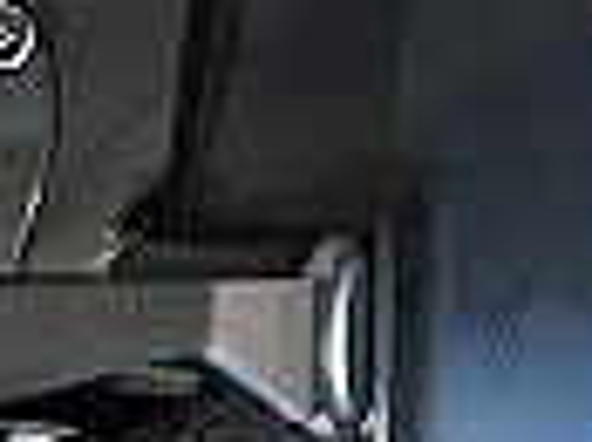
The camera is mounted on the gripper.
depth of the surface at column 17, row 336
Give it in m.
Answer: 0.174 meters
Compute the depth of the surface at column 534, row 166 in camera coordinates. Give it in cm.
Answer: 38.5 centimeters
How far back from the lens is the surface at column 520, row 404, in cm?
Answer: 35.8 centimeters
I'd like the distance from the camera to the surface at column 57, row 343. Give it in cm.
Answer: 18.6 centimeters
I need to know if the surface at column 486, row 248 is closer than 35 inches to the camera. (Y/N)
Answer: Y
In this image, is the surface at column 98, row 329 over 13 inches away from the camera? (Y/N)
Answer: N
